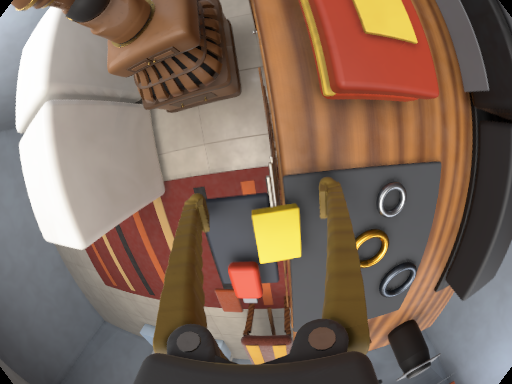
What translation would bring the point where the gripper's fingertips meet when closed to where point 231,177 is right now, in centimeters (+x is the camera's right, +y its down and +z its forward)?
(-17.0, -10.6, 99.1)

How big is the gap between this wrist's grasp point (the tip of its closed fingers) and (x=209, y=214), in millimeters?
80

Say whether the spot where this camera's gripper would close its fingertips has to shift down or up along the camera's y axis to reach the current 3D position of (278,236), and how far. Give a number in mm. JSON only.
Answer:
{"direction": "down", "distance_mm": 48}

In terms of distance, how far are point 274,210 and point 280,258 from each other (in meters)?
0.073

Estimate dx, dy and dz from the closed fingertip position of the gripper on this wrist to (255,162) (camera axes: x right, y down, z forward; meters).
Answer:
(-0.012, -0.201, 0.962)

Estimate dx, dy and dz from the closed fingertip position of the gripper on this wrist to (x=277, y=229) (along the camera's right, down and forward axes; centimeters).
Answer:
(1.9, 3.8, 0.0)

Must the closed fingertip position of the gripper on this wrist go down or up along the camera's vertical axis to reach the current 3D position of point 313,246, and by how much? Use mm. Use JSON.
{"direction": "down", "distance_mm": 71}

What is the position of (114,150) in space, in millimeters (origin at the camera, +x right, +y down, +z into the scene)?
(-768, -225, 793)

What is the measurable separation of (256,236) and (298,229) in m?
0.055

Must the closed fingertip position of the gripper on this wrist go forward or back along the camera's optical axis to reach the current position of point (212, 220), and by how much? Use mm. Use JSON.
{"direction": "forward", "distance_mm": 25}

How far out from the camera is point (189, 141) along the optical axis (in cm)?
119.1

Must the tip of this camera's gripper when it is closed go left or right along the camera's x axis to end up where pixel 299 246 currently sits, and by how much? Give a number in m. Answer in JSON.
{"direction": "right", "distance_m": 0.051}

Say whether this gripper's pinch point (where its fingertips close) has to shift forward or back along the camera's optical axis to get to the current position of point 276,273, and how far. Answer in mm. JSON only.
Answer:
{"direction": "forward", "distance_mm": 46}

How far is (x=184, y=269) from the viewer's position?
95 millimetres

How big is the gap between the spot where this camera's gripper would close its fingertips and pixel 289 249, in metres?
0.079

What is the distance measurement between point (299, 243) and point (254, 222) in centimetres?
7.0

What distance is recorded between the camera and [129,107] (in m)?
0.893

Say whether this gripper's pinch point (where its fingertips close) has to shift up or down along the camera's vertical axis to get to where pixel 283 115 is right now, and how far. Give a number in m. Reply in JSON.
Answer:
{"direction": "up", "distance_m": 0.105}

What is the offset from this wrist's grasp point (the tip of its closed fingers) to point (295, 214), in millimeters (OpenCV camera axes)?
(41, 18, -5)

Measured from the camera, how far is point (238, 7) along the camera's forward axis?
844 millimetres
